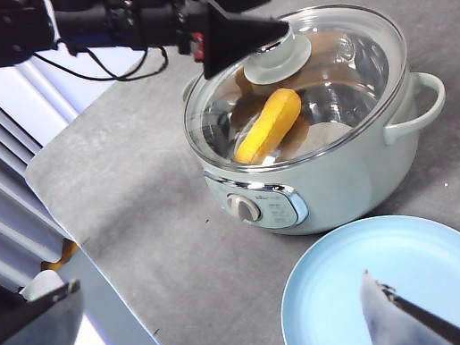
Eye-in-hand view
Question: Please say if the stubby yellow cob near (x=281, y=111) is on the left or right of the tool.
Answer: Right

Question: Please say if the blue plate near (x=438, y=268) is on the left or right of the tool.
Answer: Right

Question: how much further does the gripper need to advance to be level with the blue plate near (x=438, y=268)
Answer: 0.225 m

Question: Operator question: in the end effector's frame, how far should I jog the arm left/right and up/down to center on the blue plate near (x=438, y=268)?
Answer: Right 0.203 m; down 0.117 m

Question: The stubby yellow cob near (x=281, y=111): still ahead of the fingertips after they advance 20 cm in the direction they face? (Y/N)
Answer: Y

